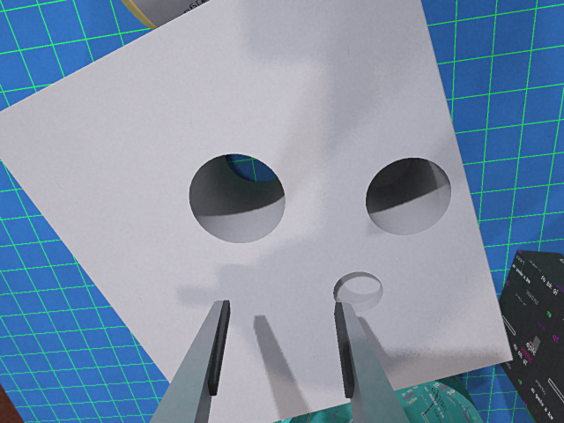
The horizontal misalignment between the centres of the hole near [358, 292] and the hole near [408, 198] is 4.9 centimeters.
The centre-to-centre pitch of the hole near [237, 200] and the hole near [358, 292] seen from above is 6.8 centimeters.
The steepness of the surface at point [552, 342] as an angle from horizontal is 90 deg.
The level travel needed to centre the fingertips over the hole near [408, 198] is 6.0 centimeters.
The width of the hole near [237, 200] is 3.9 centimeters.
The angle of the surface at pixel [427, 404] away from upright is 32 deg.
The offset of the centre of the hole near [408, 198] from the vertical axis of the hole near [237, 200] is 6.8 centimeters.
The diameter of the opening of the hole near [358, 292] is 2.2 centimeters.
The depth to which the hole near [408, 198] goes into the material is 5.7 centimeters.
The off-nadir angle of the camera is 24 deg.
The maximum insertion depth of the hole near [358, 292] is 0.6 centimeters.
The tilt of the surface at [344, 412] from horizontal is 1 deg.
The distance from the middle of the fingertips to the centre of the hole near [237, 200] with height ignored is 3.9 centimeters.
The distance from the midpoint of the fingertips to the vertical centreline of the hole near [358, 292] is 3.4 centimeters.
